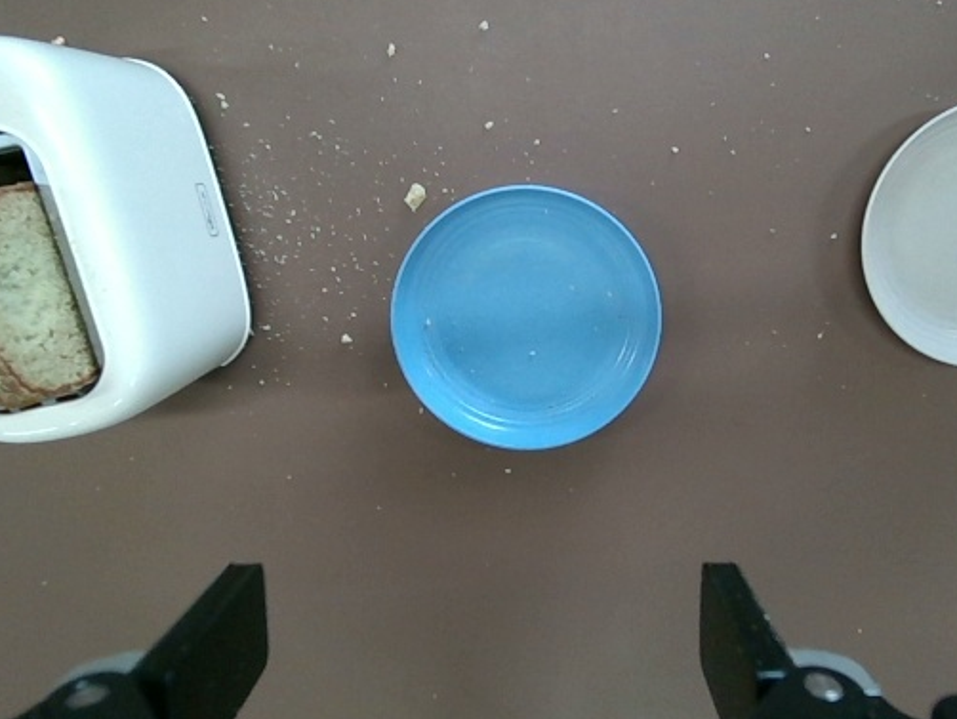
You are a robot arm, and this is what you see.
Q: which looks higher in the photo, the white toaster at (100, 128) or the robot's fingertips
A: The white toaster at (100, 128).
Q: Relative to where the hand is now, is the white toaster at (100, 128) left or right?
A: Left.
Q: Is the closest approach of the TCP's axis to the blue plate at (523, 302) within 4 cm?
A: Yes.
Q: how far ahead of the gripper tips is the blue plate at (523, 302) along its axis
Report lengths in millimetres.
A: Approx. 395 mm.
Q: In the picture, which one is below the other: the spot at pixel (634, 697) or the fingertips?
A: The spot at pixel (634, 697).
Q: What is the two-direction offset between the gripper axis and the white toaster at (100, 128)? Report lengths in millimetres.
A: 231 mm left; 135 mm up.
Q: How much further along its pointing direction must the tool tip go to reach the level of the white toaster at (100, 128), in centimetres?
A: Approx. 25 cm.
